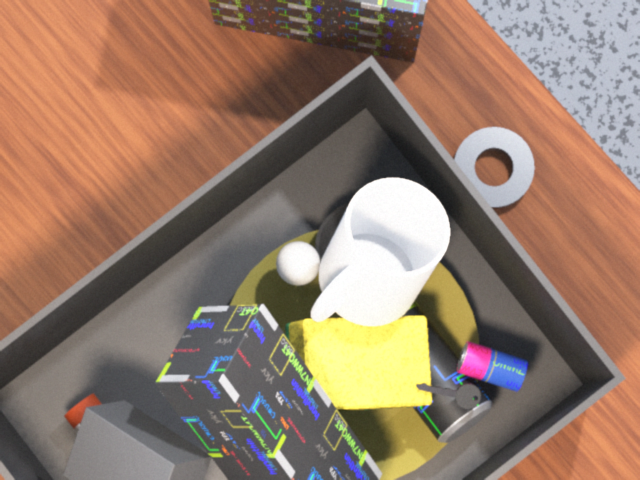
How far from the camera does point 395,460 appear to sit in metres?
1.89

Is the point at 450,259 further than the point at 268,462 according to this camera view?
Yes

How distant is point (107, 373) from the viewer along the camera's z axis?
1.92 metres

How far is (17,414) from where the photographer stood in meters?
1.92

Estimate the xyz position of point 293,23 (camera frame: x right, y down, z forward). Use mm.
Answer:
(-21, -172, 1866)

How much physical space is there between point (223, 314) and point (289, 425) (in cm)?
9.5

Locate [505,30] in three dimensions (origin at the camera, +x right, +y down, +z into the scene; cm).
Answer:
(21.8, -24.7, 275.7)

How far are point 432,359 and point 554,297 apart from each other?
0.573 ft

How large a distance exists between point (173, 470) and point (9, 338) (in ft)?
0.50

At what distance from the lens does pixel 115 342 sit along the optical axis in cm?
191.9

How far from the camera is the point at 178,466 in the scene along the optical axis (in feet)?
5.58

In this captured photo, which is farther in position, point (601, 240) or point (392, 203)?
point (601, 240)

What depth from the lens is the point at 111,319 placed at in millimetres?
1921

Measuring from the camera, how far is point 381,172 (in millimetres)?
1930

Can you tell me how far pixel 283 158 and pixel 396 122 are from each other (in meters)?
0.10

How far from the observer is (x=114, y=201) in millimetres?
1932
